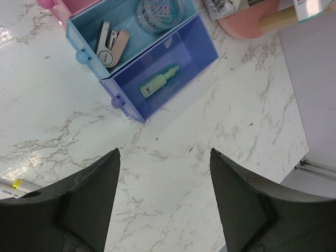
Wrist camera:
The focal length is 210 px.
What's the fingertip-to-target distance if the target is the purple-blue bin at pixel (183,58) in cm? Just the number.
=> 27.2
